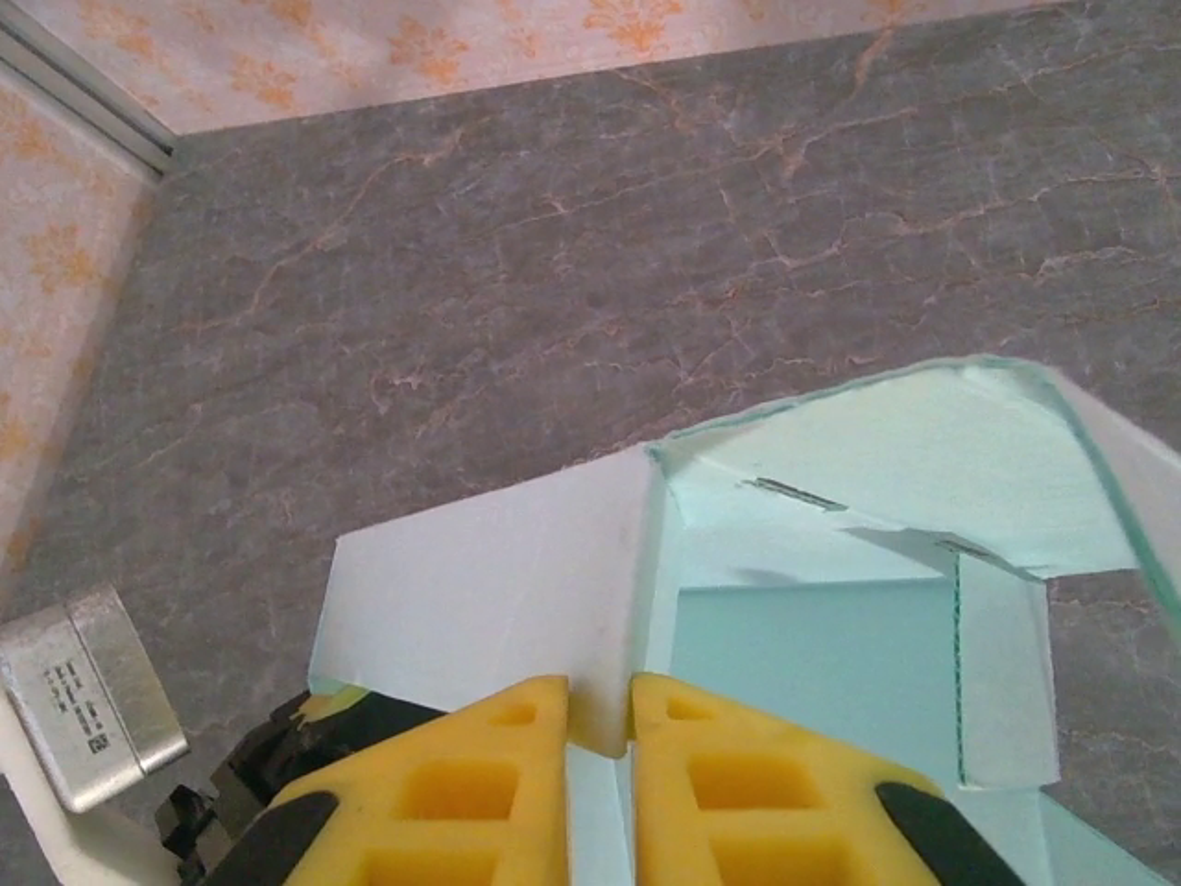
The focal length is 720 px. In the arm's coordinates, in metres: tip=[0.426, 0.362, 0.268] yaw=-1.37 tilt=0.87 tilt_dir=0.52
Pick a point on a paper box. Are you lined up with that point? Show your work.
Paper box: pixel (499, 591)
Spot straight below the gripper: (600, 708)
Offset right in the image ~ -0.022 m
Offset up in the image ~ 0.018 m
Image right, in the arm's axes = (cos(yaw), sin(yaw)) = (cos(-1.37), sin(-1.37)) = (0.199, -0.980)
Image up, in the arm's axes = (-sin(yaw), cos(yaw)) = (0.980, 0.199)
Move = offset right * image right + offset up * image up = -0.022 * (0.199, -0.980) + 0.018 * (0.980, 0.199) = (0.013, 0.025) m
New position = tip + move = (0.426, 0.362) + (0.013, 0.025) = (0.439, 0.387) m
Distance to move = sqrt(0.013**2 + 0.025**2) = 0.028 m
Lined up (within 0.02 m)? 0.028 >= 0.02, so no
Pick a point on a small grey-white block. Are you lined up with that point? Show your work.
Small grey-white block: pixel (83, 702)
Spot straight below the gripper: (600, 708)
Offset right in the image ~ -0.121 m
Offset up in the image ~ 0.001 m
Image right, in the arm's axes = (cos(yaw), sin(yaw)) = (cos(-1.37), sin(-1.37)) = (0.199, -0.980)
Image up, in the arm's axes = (-sin(yaw), cos(yaw)) = (0.980, 0.199)
Move = offset right * image right + offset up * image up = -0.121 * (0.199, -0.980) + 0.001 * (0.980, 0.199) = (-0.023, 0.119) m
New position = tip + move = (0.426, 0.362) + (-0.023, 0.119) = (0.403, 0.481) m
Distance to move = sqrt((-0.023)**2 + 0.119**2) = 0.121 m
Lined up (within 0.02 m)? 0.121 >= 0.02, so no
